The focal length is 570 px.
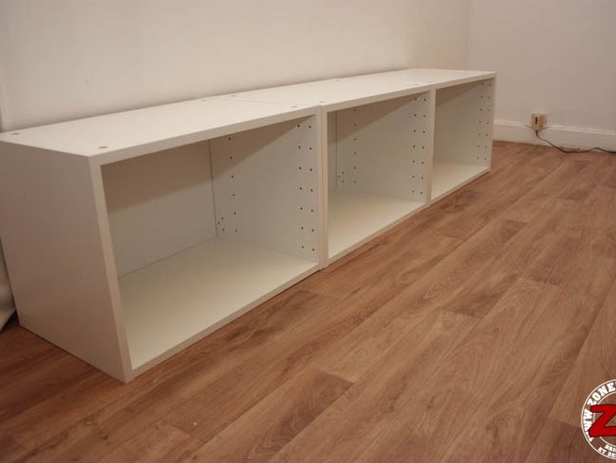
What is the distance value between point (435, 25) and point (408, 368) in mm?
2030

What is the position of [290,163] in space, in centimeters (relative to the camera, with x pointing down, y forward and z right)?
(-16, 139, -4)

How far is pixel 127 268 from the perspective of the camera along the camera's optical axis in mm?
1406

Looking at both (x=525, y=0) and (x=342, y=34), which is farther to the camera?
(x=525, y=0)

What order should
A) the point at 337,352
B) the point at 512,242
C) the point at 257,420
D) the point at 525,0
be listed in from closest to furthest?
the point at 257,420 < the point at 337,352 < the point at 512,242 < the point at 525,0

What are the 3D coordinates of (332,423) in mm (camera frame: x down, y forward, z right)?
(301, 894, 39)

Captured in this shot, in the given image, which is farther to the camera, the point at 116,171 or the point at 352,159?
the point at 352,159

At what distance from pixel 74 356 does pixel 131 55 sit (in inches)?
26.9

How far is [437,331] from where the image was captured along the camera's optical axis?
115 centimetres

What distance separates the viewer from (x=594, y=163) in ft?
7.99

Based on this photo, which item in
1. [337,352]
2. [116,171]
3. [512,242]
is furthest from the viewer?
[512,242]

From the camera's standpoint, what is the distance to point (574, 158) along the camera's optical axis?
255cm

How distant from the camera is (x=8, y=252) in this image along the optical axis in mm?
1157

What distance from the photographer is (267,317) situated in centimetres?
123

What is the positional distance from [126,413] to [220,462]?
21cm

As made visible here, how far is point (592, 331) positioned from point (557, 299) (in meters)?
0.14

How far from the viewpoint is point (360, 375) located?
3.33ft

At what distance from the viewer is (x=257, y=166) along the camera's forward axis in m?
1.46

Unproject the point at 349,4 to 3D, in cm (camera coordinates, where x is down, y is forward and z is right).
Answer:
(-80, 200, 15)

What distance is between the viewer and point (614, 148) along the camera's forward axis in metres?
2.61

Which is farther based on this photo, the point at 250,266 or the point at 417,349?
the point at 250,266

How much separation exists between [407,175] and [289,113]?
0.76 metres

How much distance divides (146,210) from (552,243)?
3.60 ft
